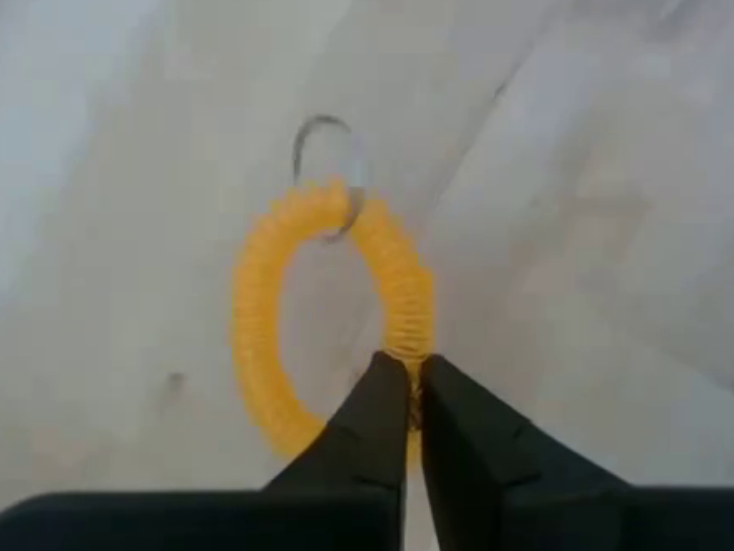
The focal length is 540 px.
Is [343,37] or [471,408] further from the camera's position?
[343,37]

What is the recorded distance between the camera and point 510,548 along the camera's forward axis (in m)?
0.056

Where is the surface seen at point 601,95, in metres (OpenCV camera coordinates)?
(0.064, -0.049, 0.148)

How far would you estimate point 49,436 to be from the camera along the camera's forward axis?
0.170m

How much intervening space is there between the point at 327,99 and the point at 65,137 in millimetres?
82

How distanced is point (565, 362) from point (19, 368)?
16.9 centimetres

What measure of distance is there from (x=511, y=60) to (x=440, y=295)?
0.223ft

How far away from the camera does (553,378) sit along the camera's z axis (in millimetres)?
154

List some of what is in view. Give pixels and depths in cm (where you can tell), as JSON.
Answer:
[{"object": "small metal ring", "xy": [322, 140]}, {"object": "orange spring keychain", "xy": [320, 308], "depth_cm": 15.5}]

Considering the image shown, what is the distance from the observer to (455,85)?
151mm

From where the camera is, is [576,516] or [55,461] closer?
[576,516]

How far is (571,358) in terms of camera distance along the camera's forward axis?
0.153 m

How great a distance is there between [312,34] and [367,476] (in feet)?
0.431

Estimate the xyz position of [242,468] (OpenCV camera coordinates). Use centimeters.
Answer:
(-3.9, 6.0, 16.5)

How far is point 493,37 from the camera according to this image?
0.487 ft

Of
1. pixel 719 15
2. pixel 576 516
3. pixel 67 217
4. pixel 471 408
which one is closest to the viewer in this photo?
pixel 576 516

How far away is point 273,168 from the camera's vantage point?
15.7cm

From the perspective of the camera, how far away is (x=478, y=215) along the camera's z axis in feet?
0.503
